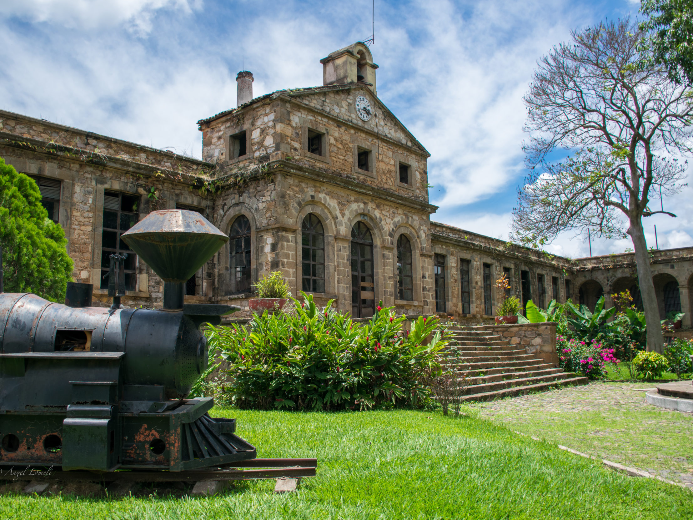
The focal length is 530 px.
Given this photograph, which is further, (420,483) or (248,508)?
(420,483)

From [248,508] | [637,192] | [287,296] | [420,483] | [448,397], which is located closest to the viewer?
[248,508]

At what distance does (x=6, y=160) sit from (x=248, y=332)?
7.03 meters

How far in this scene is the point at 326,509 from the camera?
3.44 meters

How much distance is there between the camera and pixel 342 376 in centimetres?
801

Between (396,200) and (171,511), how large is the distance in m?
14.5

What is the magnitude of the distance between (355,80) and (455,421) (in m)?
12.8

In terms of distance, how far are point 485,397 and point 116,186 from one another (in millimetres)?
9893

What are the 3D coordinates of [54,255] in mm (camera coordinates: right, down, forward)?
(-4547, -69, 8078)

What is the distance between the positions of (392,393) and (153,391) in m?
5.02

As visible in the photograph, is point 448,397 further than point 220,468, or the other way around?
point 448,397

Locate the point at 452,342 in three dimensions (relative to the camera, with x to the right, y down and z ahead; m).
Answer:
(2.59, 2.02, 13.10)

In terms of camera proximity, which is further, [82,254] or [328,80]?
[328,80]

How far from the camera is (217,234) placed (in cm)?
405

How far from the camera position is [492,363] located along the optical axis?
12668 mm

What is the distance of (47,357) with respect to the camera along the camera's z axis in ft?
12.6

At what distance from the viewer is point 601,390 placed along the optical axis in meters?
12.1

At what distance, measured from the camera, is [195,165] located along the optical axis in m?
15.2

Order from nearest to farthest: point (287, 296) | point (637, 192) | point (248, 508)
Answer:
1. point (248, 508)
2. point (287, 296)
3. point (637, 192)

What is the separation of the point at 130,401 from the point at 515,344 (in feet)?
41.2

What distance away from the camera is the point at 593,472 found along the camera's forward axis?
15.4 ft

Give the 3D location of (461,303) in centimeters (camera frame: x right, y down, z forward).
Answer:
(481, 183, 2236)

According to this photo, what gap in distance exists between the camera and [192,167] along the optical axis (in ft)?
49.3
